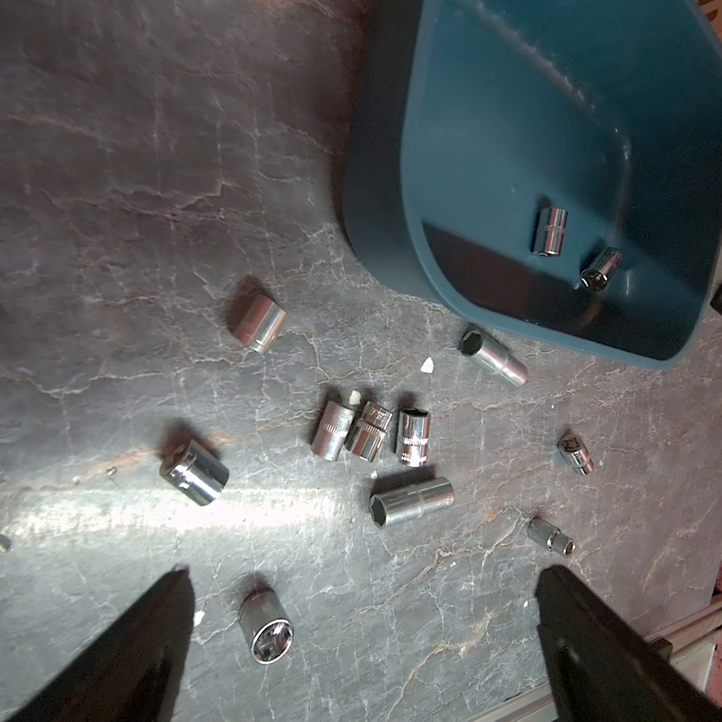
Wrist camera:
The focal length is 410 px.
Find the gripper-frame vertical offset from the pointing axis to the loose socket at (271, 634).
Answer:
9.3 centimeters down.
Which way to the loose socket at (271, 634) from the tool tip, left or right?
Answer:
Left.
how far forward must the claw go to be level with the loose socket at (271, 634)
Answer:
4.5 centimeters.
